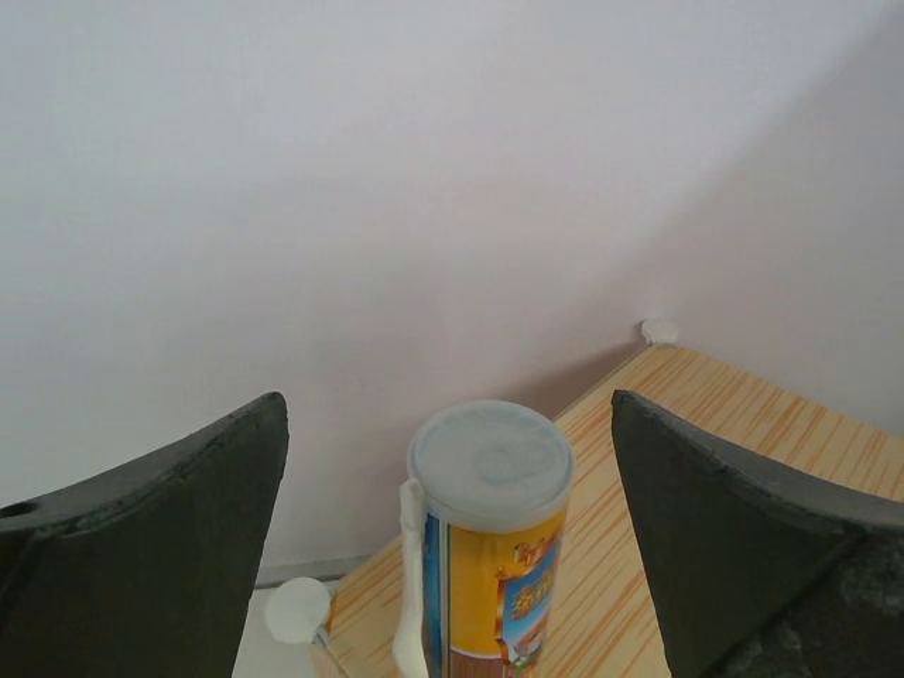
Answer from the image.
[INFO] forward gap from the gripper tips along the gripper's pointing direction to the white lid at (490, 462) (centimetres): 1.9
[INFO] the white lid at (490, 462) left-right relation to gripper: right
